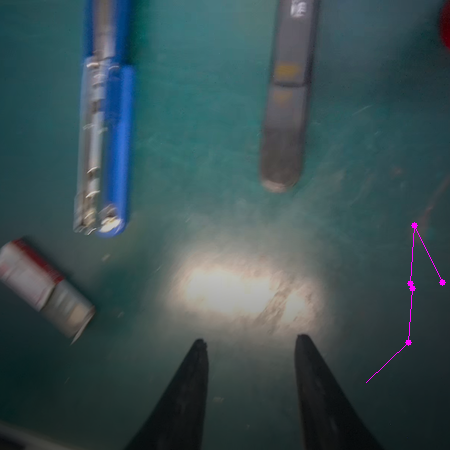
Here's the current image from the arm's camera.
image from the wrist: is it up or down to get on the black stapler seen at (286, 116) up
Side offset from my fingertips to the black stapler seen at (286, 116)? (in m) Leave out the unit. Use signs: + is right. 0.036
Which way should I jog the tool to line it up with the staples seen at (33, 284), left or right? left
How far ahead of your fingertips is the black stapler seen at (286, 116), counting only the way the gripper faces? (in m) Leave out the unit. 0.158
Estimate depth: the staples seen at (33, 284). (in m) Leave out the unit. 0.278
